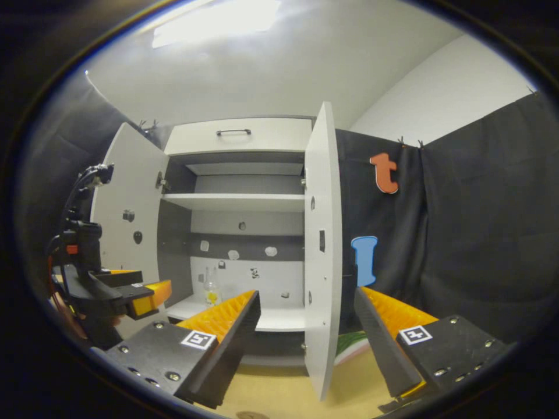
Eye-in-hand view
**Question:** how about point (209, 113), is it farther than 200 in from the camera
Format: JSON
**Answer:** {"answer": false}

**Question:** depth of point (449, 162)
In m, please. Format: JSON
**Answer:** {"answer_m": 0.734}

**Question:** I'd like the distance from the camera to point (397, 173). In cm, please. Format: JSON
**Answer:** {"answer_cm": 95.2}

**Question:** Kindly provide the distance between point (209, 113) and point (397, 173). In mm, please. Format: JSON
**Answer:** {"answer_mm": 2561}

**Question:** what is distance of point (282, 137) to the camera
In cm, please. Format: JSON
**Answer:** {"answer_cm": 55.9}

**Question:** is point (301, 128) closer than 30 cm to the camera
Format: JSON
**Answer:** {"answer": false}

